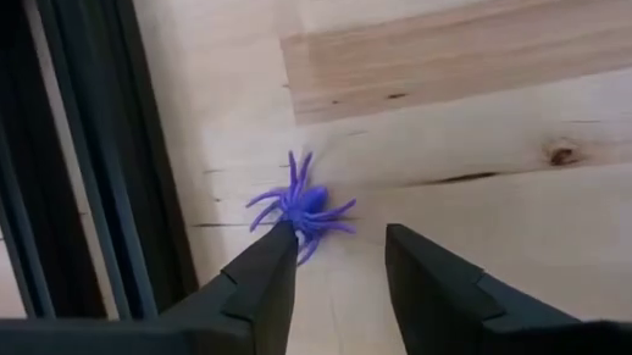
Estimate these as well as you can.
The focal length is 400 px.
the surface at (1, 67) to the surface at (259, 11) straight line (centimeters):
10.3
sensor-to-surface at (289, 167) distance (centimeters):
11.7
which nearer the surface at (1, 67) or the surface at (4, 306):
surface at (1, 67)
